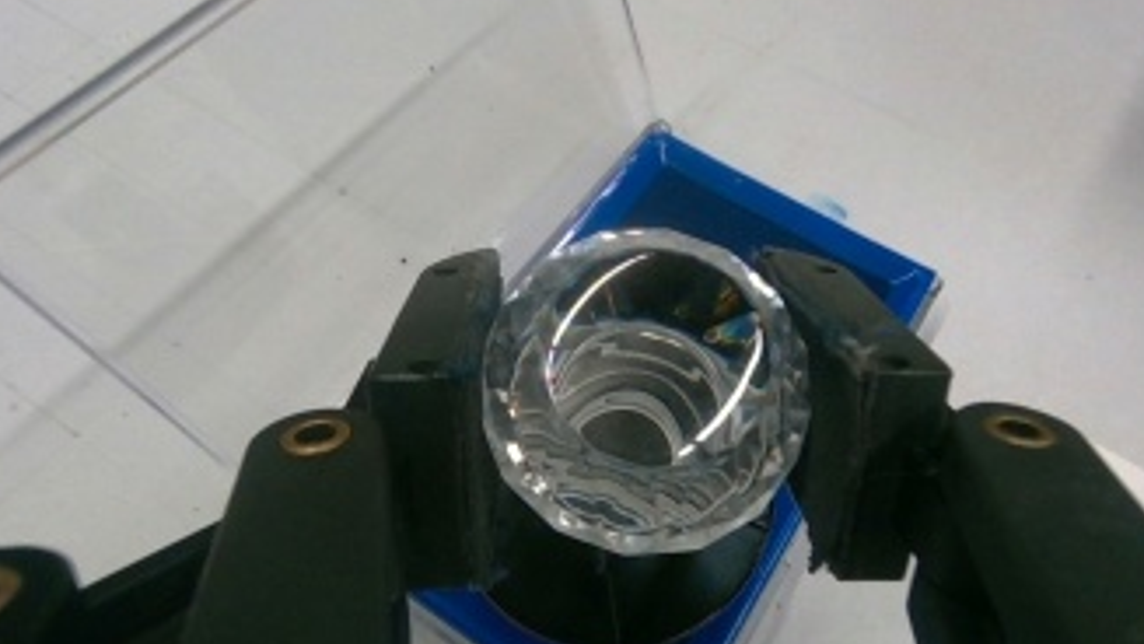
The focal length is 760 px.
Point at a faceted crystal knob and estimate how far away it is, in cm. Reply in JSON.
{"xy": [645, 358], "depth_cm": 10.1}
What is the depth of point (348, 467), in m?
0.073
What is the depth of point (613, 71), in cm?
23.8
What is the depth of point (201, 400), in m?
0.180
